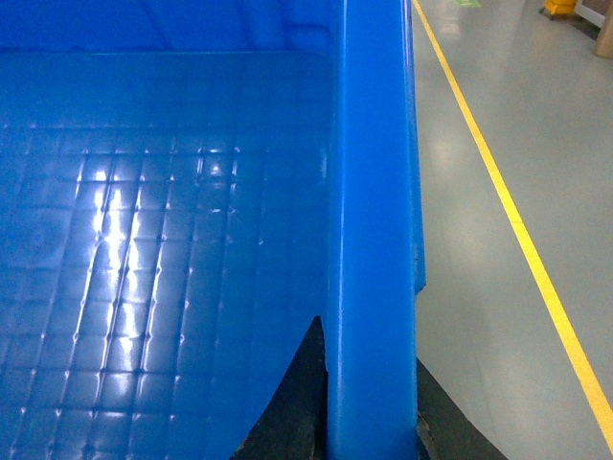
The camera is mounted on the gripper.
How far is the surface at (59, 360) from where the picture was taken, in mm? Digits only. 228
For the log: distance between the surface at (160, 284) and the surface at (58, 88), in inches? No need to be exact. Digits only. 7
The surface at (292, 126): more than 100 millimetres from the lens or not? Yes.
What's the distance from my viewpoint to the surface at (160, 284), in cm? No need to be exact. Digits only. 24
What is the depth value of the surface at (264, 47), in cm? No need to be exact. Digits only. 27
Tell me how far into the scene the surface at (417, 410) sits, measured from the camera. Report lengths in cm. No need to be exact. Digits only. 7
